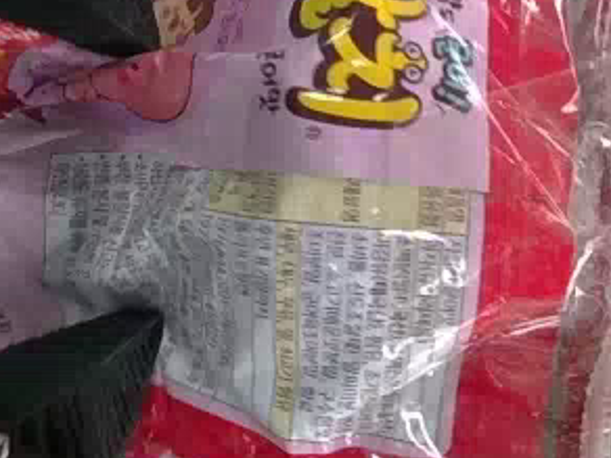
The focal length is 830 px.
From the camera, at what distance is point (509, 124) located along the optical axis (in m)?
0.151

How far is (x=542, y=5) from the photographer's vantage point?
156 mm

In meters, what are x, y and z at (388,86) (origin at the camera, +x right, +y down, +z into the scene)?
(0.015, -0.026, 0.149)

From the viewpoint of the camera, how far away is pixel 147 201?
169 millimetres

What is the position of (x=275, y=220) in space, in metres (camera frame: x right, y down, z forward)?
(-0.005, -0.002, 0.154)

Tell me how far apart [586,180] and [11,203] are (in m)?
0.118

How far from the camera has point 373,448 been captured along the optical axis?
15.8cm

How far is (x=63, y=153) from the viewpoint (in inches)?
7.14

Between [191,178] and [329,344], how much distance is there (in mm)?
42

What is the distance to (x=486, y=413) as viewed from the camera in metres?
0.153

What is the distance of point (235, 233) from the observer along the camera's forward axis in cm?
15.8

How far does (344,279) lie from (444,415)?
32 mm

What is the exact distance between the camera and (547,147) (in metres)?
0.152

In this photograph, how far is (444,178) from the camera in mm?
147

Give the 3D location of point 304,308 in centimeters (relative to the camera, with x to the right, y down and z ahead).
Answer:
(0.0, 1.4, 15.2)

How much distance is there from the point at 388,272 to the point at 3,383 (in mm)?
63

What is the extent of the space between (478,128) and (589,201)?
2.6 cm

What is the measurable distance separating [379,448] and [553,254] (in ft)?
0.161
